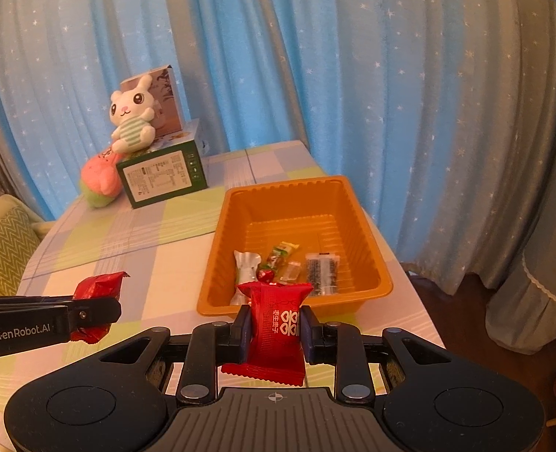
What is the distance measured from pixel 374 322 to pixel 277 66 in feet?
2.34

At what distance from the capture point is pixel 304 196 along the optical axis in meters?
0.48

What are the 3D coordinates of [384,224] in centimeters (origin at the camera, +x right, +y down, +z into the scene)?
(43.9, -0.9, 108.0)

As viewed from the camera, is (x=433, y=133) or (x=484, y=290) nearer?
(x=433, y=133)

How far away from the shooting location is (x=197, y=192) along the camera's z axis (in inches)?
25.02

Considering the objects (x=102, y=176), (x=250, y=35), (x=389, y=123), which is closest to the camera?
(x=102, y=176)

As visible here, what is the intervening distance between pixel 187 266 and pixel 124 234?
0.709 feet

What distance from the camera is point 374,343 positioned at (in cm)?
8.3

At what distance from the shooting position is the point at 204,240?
48.5 cm

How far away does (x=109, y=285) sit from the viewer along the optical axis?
0.17 metres

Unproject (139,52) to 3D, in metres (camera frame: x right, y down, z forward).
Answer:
(-0.462, -0.598, 0.714)

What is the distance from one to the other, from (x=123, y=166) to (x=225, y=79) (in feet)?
1.42

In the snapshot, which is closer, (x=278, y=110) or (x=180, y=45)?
(x=180, y=45)

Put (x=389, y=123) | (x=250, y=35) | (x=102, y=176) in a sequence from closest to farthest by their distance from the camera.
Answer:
(x=102, y=176), (x=250, y=35), (x=389, y=123)

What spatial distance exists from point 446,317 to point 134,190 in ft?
4.33

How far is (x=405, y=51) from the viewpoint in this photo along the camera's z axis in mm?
659

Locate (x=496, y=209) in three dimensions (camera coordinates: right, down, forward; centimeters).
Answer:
(88.5, -8.8, 86.0)

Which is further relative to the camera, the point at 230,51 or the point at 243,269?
the point at 230,51

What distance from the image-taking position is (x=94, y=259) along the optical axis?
1.589 feet

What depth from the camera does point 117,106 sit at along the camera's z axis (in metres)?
0.54

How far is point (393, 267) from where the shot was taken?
0.37 m

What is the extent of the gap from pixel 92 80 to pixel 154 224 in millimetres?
712

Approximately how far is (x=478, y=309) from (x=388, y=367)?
1406mm
